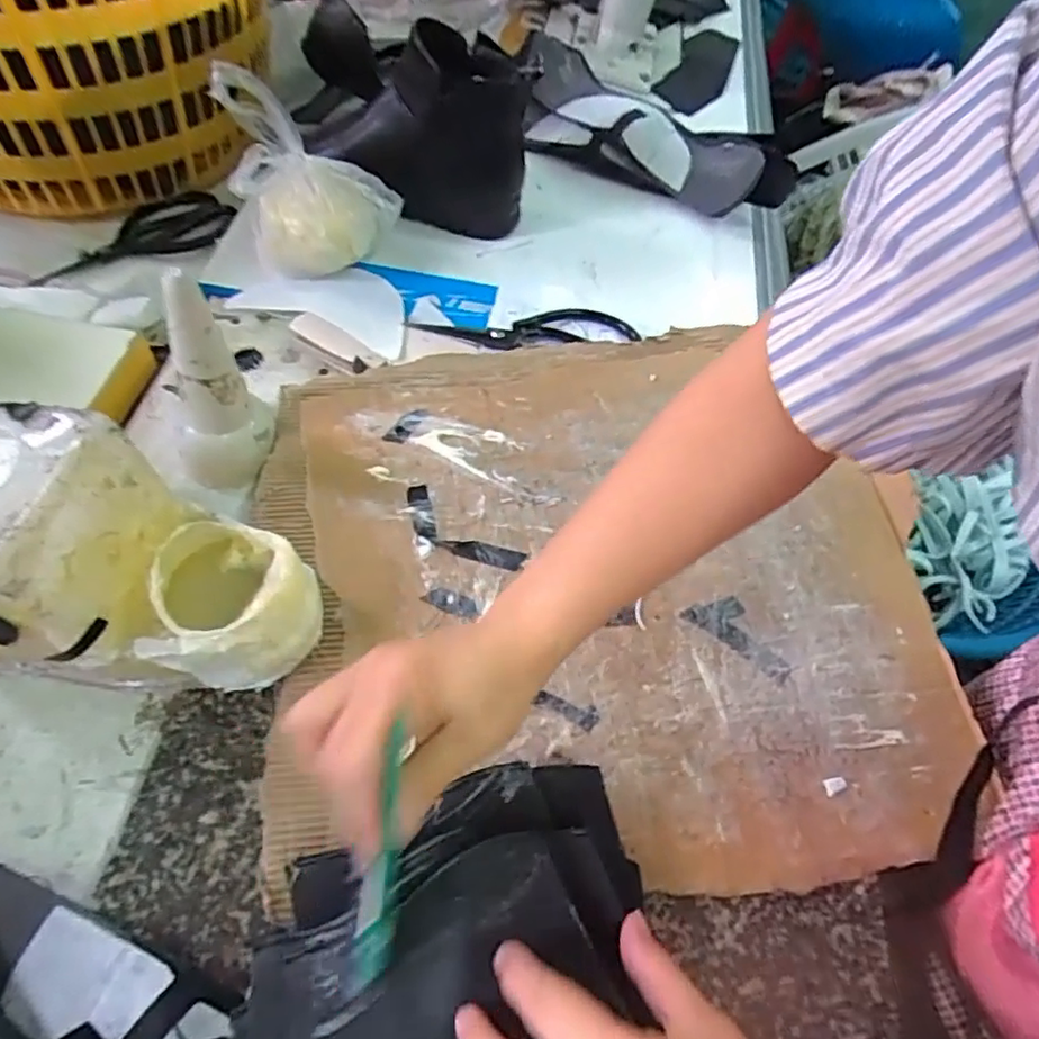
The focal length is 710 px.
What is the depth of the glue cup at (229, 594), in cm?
38.7
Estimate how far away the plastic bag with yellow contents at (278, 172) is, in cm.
58.1
